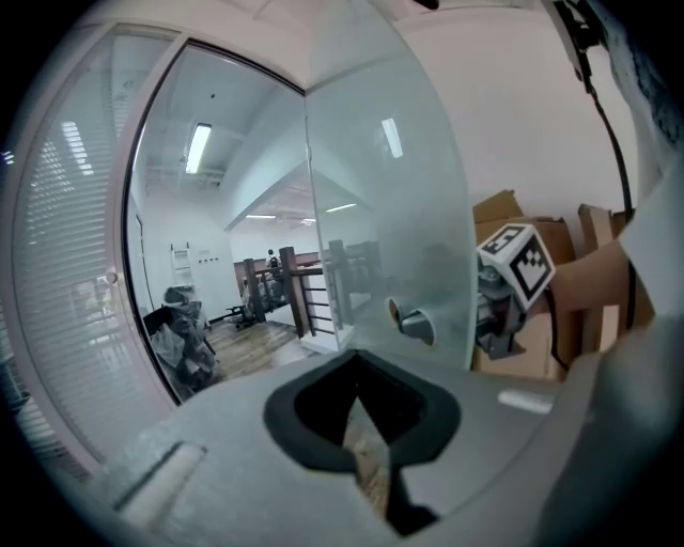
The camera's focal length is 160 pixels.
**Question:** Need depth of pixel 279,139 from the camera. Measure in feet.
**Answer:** 5.1 feet.

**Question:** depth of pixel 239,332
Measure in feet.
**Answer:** 7.3 feet.

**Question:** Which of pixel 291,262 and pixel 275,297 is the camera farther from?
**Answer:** Pixel 275,297.

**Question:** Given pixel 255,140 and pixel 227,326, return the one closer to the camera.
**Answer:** Pixel 255,140.

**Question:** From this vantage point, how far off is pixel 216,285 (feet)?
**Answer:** 9.3 feet.

